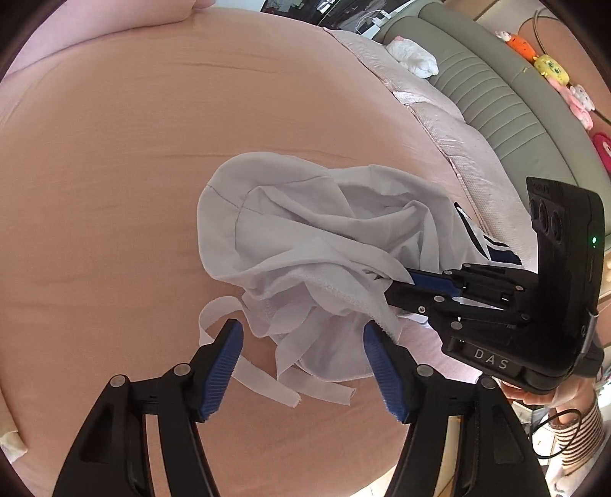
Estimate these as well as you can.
> What's the distance from my viewpoint to the point at (x=289, y=147)? Report lengths in cm. Just the number.
25.8
> Estimate the true distance between the point at (x=487, y=135) and the point at (x=289, y=147). Report lengths in cm. Just the number.
77.5
> Say whether the point at (x=332, y=408) is located less than 10 centimetres from the camera that shot this.
nope
